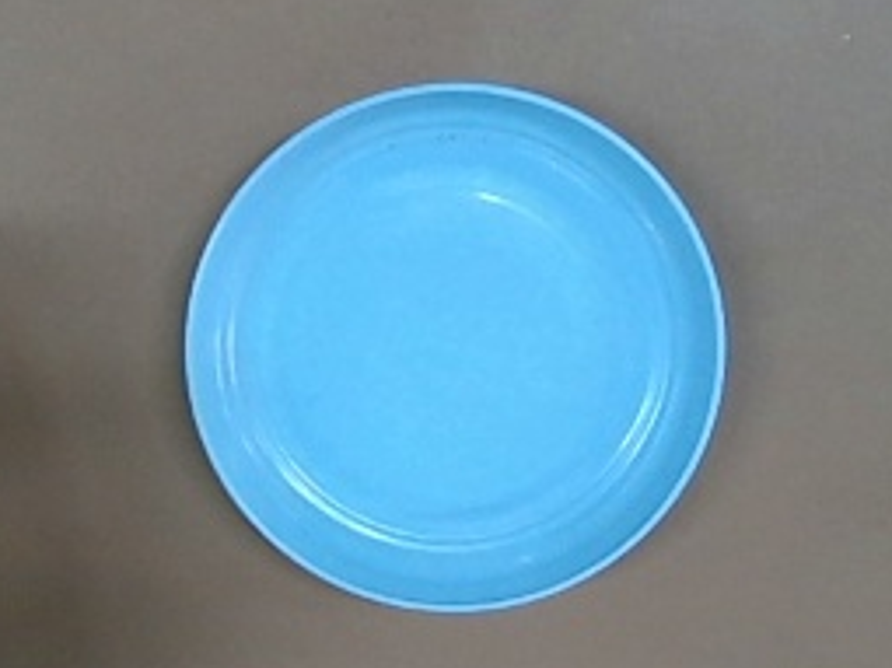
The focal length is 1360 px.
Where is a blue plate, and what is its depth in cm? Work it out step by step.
Location: (456, 354)
Opposite edges: (187, 347), (725, 347)
Size in pixels = 725 - 187 = 538 px
Real size ~ 19.9 cm
Depth = focal length * real size / size in pixels = 1360 * 19.9 / 538 = 50.3 cm
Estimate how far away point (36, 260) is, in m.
0.529
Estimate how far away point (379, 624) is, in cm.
54.7
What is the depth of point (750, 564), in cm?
53.2
